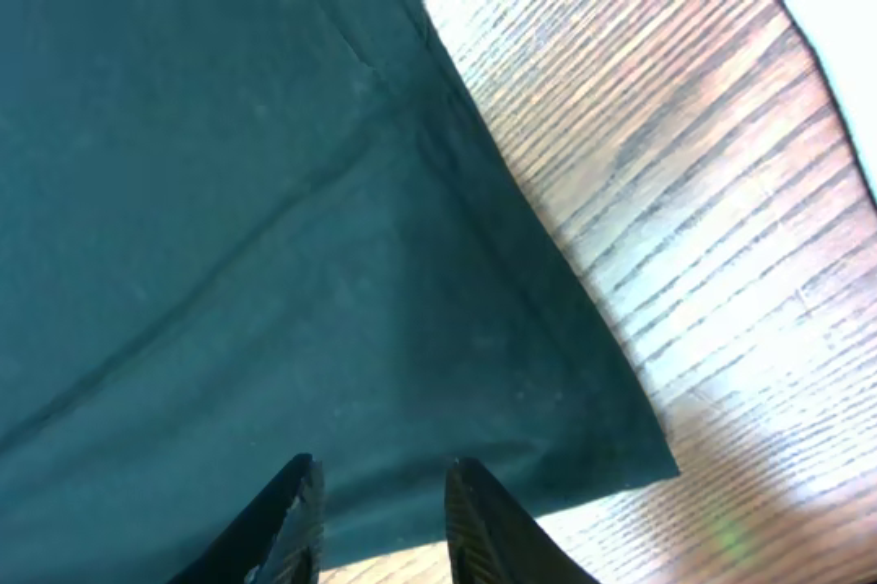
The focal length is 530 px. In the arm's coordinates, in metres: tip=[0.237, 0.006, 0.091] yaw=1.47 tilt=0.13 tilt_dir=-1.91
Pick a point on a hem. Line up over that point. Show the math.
Hem: at (485, 440)
Spot straight below the gripper: (419, 280)
Offset right in the image ≈ 0.028 m
Offset up in the image ≈ -0.066 m
Image right, in the arm's axes = (cos(yaw), sin(yaw)) = (cos(1.47), sin(1.47)) = (0.101, 0.995)
Image up, in the arm's axes = (-sin(yaw), cos(yaw)) = (-0.995, 0.101)
Move = offset right · image right + offset up · image up = 0.028 · (0.101, 0.995) + (-0.066) · (-0.995, 0.101) = (0.068, 0.021) m
New position = tip + move = (0.237, 0.006) + (0.068, 0.021) = (0.305, 0.027) m
Length of the move = √(0.068² + 0.021²) = 0.071 m
Lined up before the move (within 0.02 m)? 0.071 ≥ 0.02, so no
